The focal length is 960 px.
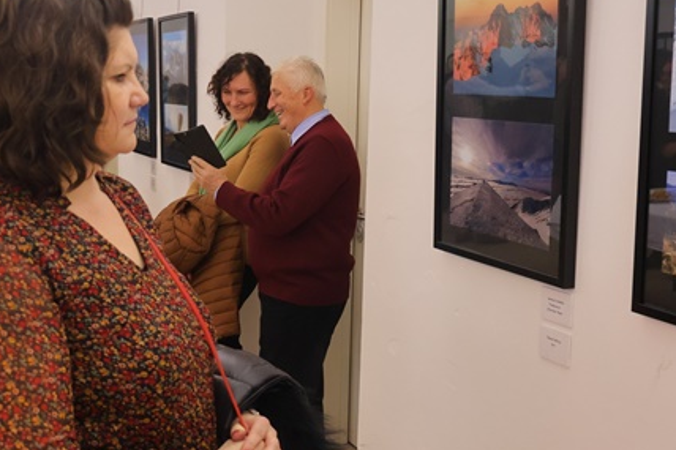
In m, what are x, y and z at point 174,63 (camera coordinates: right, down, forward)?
(-0.91, -0.89, 5.30)

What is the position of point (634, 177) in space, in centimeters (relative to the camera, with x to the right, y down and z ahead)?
(60, -10, 197)

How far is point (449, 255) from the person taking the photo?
8.56ft

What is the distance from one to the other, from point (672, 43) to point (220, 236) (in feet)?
8.12

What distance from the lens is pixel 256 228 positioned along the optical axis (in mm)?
3529

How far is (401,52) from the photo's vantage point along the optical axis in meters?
2.80

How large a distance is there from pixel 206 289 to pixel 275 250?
502mm

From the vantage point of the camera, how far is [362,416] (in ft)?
10.2

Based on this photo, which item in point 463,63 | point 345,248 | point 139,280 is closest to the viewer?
point 139,280

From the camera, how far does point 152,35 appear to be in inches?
226

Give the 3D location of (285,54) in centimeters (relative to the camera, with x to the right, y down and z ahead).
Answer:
(-25, -80, 449)

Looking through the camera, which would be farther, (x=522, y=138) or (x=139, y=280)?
(x=522, y=138)

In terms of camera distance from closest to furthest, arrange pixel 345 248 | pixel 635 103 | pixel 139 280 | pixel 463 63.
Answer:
pixel 139 280 < pixel 635 103 < pixel 463 63 < pixel 345 248

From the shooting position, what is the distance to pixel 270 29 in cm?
448

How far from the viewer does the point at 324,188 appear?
11.4ft

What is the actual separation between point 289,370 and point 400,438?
92cm

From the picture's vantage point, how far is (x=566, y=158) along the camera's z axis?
211cm

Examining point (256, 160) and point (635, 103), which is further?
point (256, 160)

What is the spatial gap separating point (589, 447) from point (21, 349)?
1.37m

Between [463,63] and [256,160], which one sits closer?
[463,63]

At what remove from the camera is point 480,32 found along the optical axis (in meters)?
2.38

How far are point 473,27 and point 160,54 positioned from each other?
139 inches

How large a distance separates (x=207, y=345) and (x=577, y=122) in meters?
1.02
